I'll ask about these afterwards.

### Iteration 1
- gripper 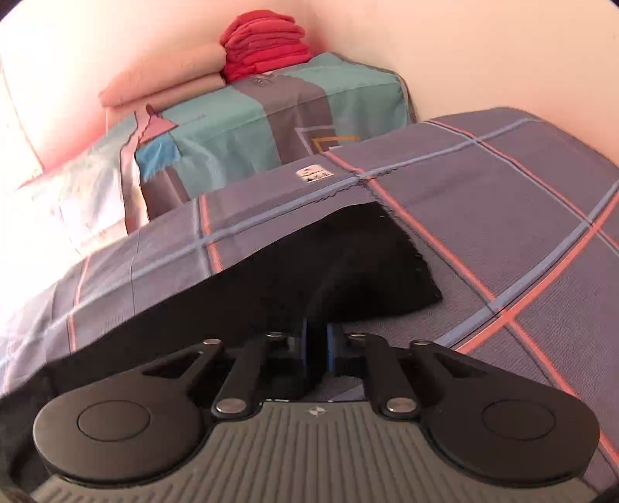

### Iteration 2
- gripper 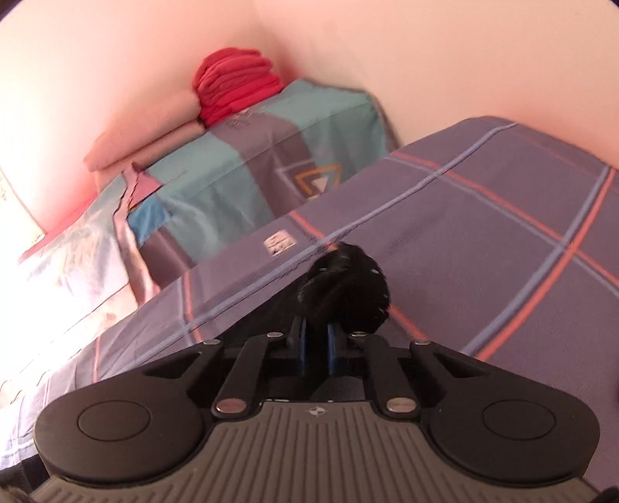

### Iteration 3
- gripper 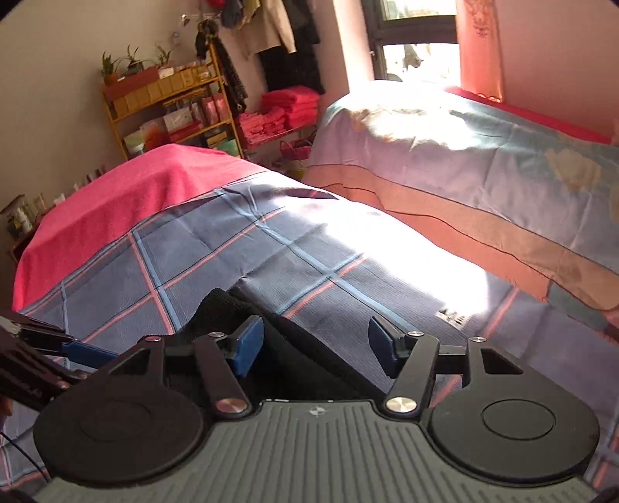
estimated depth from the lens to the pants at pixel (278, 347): 21.1 cm
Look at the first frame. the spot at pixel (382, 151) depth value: 26.6 cm
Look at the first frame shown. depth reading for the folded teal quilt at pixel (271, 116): 62.6 cm
